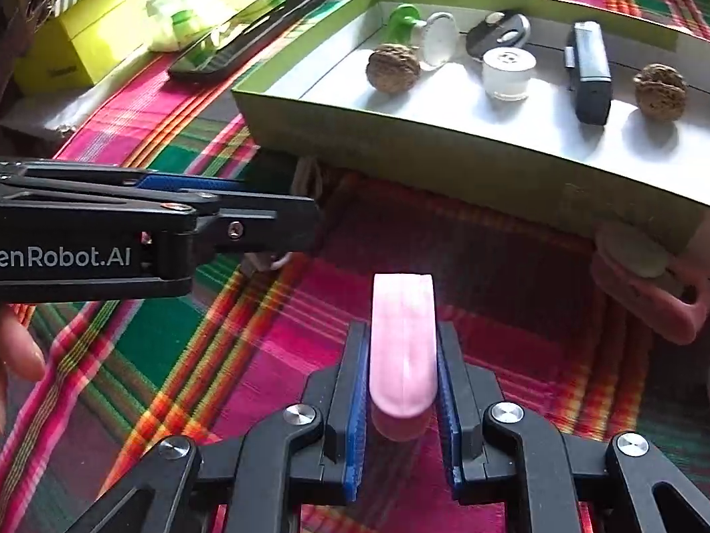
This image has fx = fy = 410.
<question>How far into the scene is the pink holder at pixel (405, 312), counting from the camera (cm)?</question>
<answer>11.0 cm</answer>
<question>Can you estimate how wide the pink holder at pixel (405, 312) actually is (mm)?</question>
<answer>17 mm</answer>
